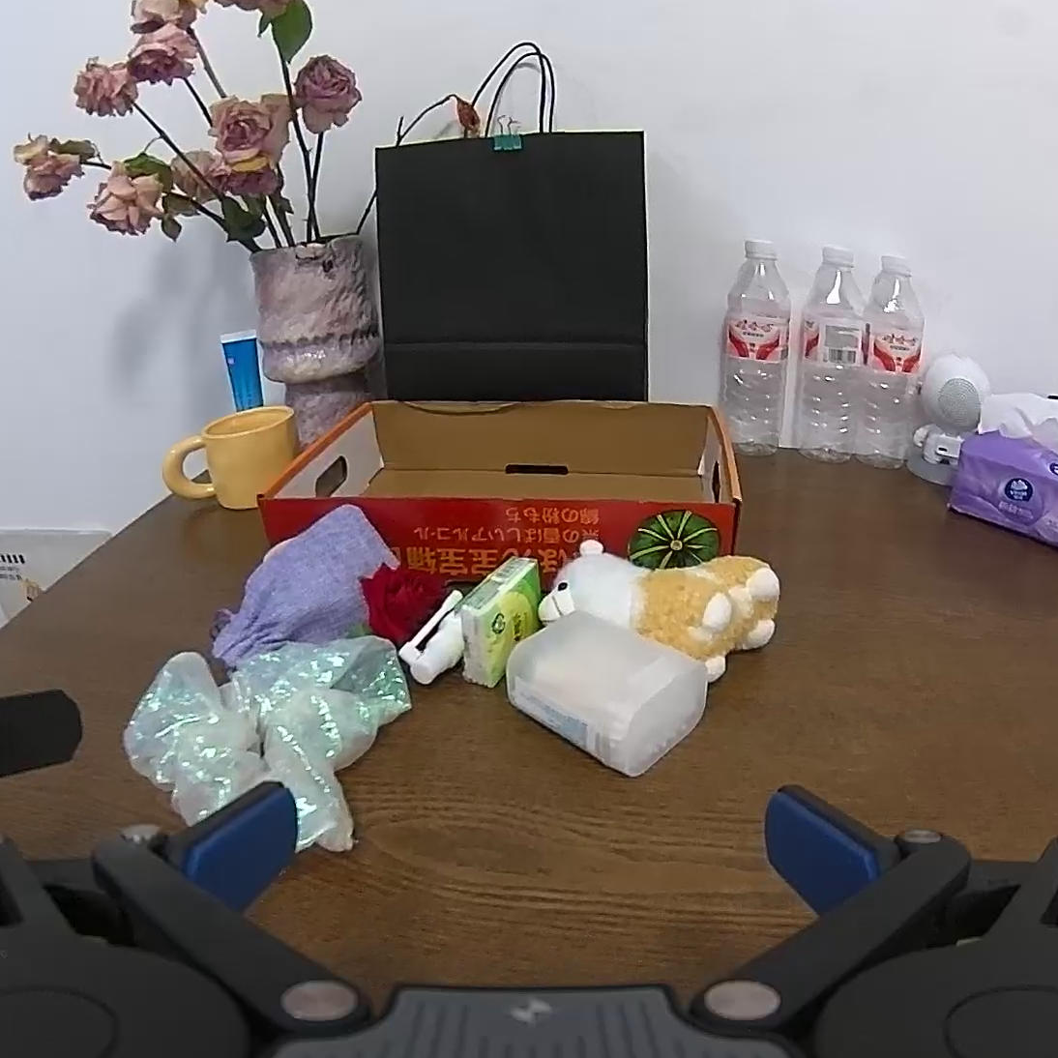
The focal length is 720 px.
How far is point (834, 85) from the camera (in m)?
0.530
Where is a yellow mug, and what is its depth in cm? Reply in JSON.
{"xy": [251, 447], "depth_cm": 62.6}
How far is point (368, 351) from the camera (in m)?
0.717
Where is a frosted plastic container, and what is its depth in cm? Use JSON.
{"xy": [617, 691], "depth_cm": 33.6}
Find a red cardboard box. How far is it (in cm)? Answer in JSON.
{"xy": [531, 460], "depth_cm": 67.7}
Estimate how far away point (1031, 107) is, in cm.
47.2
